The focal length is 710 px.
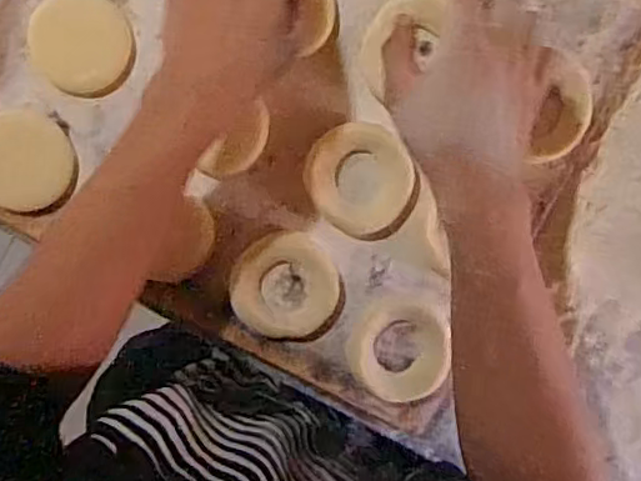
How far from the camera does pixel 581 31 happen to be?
0.542 meters

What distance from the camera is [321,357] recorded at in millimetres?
549

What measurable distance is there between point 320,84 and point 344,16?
0.053m

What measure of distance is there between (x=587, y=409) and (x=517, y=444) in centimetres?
17.7

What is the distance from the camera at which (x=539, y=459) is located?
18.00 inches

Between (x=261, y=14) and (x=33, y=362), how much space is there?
0.246 meters

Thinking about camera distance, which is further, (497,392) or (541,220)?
(541,220)

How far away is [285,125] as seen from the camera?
0.518 meters

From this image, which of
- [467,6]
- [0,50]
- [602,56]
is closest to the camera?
[467,6]

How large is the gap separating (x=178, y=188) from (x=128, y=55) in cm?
13.4

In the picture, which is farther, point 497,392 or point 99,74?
point 99,74

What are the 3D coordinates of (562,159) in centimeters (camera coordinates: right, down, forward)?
(18.3, -6.2, 54.9)

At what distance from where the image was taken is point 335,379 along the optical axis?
0.555m

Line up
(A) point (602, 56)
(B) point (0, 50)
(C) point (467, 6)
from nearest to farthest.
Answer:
(C) point (467, 6), (B) point (0, 50), (A) point (602, 56)

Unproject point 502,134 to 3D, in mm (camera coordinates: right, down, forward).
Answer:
(107, -63, 425)

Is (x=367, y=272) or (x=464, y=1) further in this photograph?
(x=367, y=272)

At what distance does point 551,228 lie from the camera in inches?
22.29

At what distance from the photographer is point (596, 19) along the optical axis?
1.779ft

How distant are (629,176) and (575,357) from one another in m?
0.153

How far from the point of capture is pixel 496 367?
44.9 cm

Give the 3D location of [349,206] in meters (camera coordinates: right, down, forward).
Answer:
(0.021, -0.026, 0.539)

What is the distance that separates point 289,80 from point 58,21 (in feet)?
0.553

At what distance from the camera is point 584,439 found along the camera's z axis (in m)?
0.610
